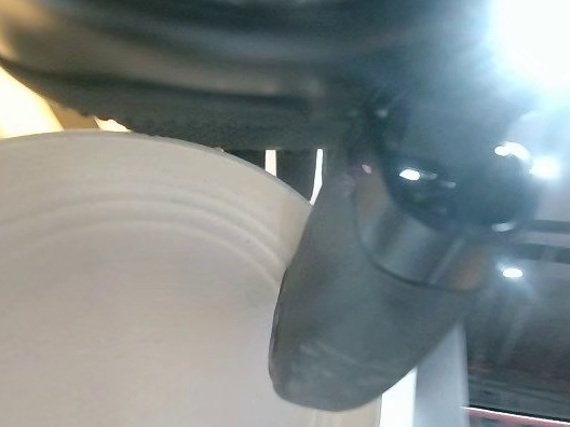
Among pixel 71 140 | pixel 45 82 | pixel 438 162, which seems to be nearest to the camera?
pixel 438 162

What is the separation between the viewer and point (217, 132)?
9.9 cm

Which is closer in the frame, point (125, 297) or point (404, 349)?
point (404, 349)

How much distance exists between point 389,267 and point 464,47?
0.043 meters

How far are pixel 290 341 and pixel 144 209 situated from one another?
5.6 cm

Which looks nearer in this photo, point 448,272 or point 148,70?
point 448,272

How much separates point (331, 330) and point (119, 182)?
69mm

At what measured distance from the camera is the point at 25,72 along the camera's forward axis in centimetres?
12.1

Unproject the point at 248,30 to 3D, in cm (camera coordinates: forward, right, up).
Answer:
(10.8, -1.1, 5.7)

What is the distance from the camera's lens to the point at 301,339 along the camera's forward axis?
0.077 m

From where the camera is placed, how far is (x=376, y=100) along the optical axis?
6.8 centimetres

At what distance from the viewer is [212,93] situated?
0.118 metres

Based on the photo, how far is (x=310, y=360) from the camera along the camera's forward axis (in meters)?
0.078

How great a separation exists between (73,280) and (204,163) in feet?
0.177

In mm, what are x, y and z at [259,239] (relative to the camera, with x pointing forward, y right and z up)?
(96, -8, -8)

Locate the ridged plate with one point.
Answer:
(91, 325)

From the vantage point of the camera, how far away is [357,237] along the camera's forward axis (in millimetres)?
65

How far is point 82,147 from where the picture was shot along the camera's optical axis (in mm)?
87
